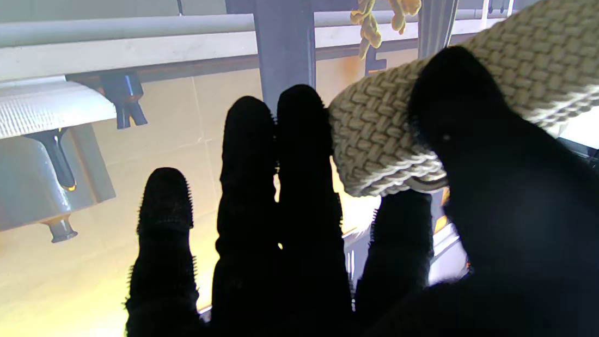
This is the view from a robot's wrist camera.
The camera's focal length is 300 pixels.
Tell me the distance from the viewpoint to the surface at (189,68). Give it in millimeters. 328
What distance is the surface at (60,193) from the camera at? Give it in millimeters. 303
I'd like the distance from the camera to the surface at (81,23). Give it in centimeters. 26.4
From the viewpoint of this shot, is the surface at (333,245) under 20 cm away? yep
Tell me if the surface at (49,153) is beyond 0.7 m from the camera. nope
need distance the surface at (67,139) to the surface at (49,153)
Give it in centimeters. 2.0
